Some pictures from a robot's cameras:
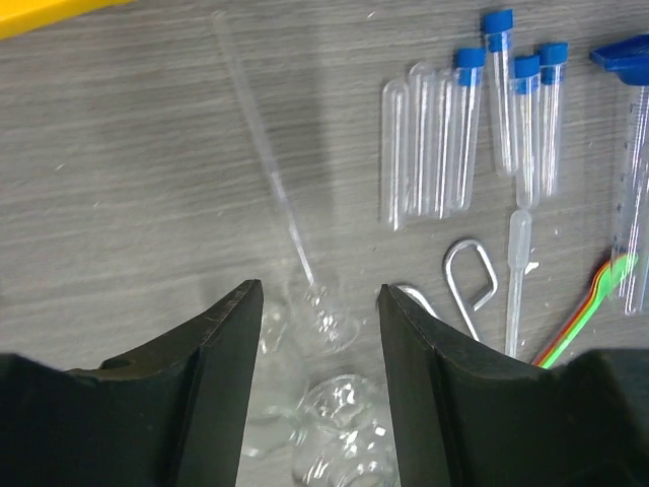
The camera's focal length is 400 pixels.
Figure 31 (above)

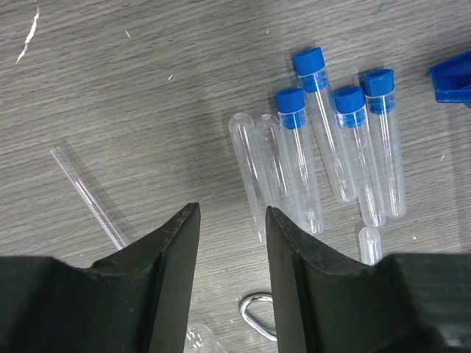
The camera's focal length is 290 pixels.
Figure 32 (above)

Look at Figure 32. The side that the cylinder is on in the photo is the right.
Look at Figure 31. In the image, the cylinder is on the right.
